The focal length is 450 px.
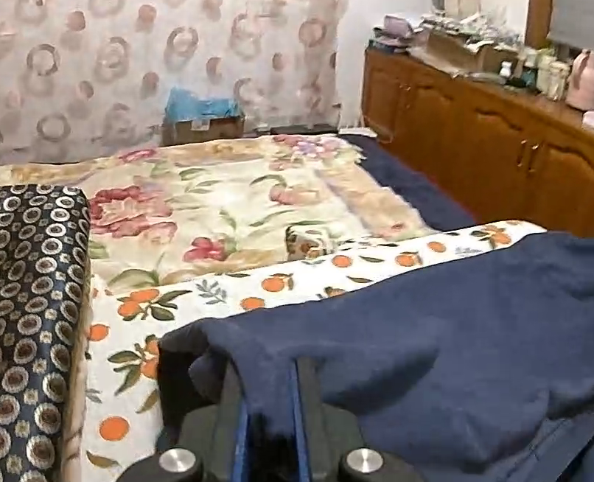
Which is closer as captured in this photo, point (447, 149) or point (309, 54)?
point (447, 149)

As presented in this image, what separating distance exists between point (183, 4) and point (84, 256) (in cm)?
186.1

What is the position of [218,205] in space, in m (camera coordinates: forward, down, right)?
(1.120, -0.088, -0.195)

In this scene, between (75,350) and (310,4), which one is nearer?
(75,350)

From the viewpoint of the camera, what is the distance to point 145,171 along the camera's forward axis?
1.270 meters

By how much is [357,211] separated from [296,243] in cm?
34.9

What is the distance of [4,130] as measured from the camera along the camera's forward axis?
1.681 metres

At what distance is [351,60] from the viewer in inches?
88.48

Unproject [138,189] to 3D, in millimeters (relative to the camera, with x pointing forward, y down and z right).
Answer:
(1177, -144, -430)

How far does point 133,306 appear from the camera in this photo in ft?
1.219

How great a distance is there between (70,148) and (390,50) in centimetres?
161.9

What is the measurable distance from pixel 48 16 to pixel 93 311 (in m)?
1.789

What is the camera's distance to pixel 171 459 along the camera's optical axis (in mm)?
73

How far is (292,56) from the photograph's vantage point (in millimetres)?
2075

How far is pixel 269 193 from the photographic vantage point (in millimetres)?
1198

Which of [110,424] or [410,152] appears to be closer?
[110,424]

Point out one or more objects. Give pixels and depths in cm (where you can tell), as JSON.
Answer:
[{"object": "navy blue garment", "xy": [483, 347]}, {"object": "orange-print sheet", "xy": [144, 325], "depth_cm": 35.4}]

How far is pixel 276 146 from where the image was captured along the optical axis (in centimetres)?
146.9
